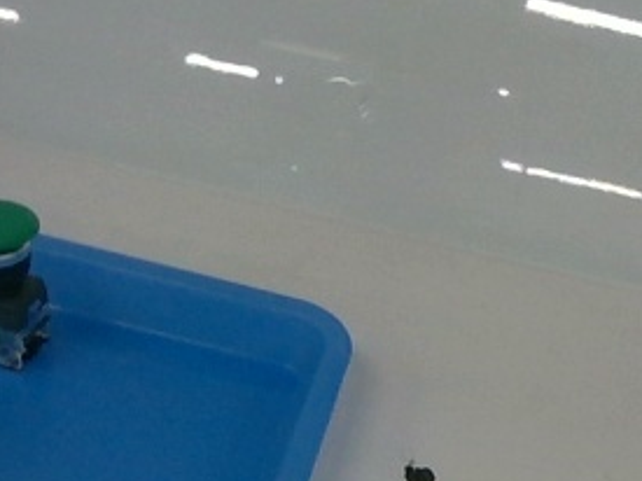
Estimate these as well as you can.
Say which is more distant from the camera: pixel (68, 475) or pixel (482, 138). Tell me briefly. Pixel (482, 138) is further away.
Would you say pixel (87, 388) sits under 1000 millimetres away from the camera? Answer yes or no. Yes.
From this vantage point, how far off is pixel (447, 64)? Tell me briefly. That's 635 millimetres.
